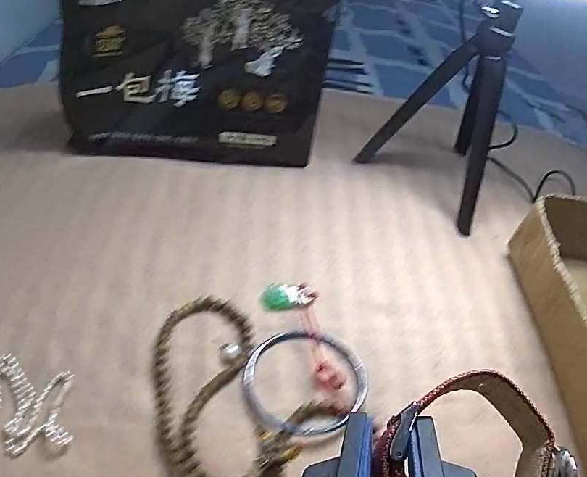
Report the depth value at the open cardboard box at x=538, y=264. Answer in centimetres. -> 29.4 centimetres
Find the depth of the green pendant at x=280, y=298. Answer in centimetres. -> 29.2 centimetres
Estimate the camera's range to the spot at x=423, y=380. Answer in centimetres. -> 25.9 centimetres
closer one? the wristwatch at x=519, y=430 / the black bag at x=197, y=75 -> the wristwatch
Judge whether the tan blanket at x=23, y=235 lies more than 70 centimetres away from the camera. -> no
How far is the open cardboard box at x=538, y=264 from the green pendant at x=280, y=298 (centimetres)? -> 18.9 centimetres
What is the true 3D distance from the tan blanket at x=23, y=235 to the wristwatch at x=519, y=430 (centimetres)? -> 35.4 centimetres
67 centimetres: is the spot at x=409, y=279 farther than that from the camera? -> no
